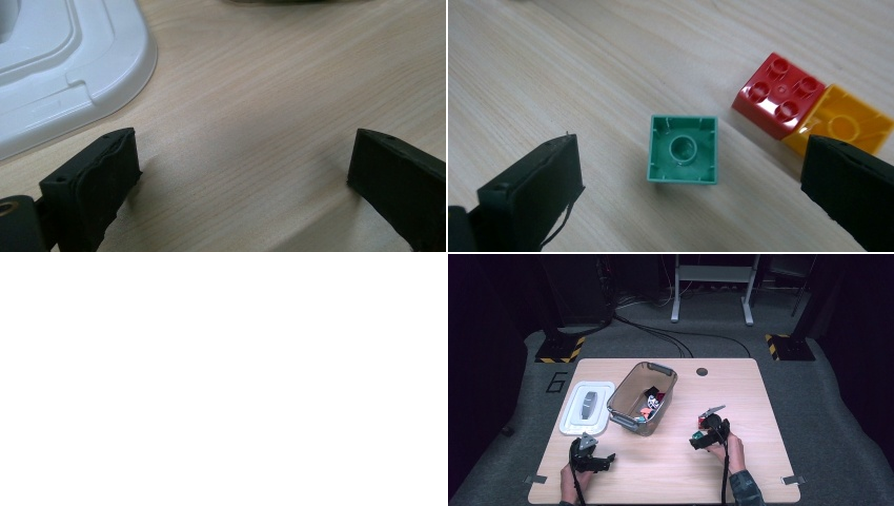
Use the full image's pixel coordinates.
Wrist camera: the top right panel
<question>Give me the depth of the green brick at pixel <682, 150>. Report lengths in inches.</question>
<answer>4.7</answer>
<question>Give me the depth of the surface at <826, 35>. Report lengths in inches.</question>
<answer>5.6</answer>
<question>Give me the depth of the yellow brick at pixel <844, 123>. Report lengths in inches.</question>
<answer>4.2</answer>
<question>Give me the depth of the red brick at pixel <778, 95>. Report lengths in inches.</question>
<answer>4.5</answer>
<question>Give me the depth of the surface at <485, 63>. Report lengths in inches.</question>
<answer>6.1</answer>
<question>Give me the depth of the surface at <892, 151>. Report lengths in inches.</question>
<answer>4.8</answer>
